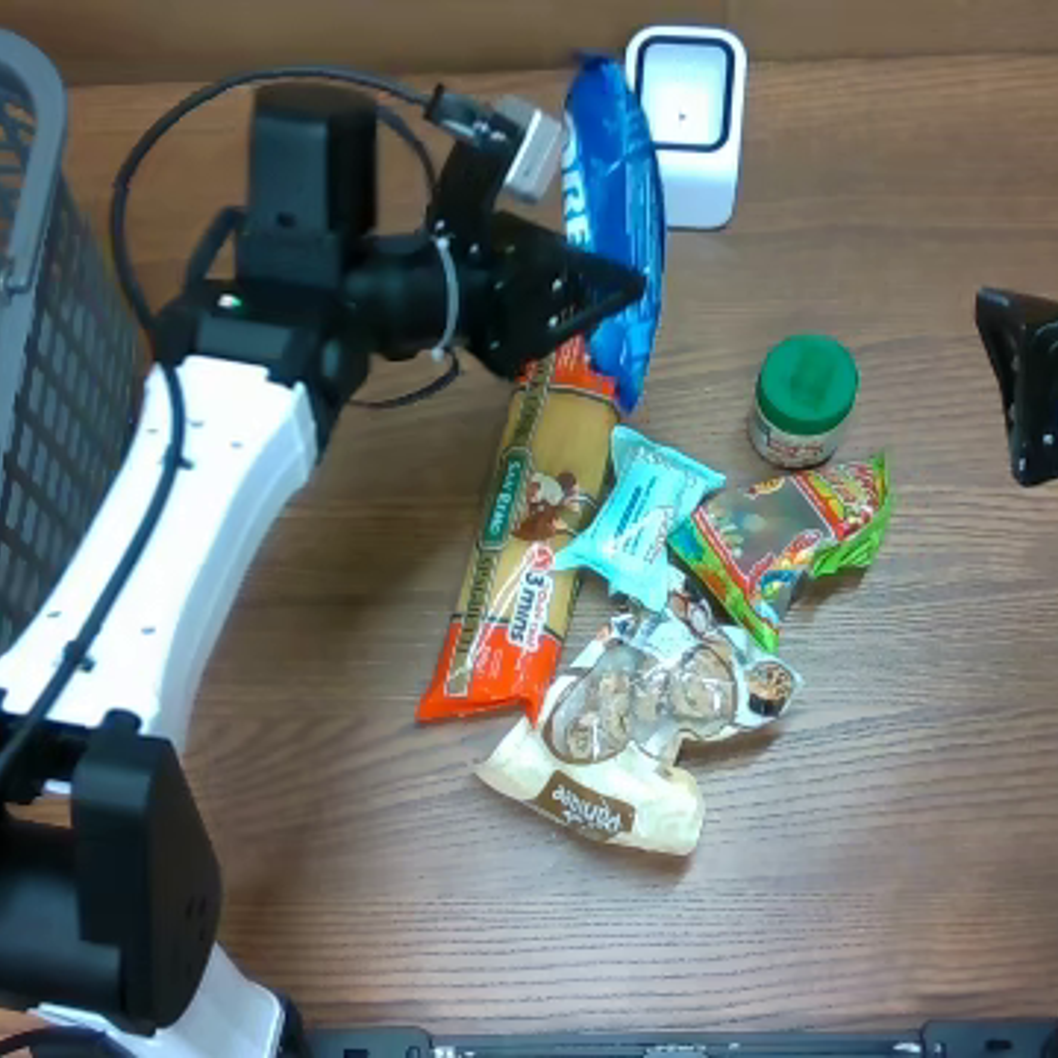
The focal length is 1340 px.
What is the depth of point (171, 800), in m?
0.446
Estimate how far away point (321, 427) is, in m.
0.591
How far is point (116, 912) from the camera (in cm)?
44.2
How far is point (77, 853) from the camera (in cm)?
43.5
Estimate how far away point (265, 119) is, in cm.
58.5
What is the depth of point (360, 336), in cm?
60.6
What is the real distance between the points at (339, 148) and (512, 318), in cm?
11.8
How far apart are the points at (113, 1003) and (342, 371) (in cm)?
27.0
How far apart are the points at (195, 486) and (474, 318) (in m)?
0.214
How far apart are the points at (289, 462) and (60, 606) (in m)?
0.120
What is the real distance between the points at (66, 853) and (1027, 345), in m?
0.376
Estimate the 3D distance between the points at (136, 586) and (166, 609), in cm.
1.4
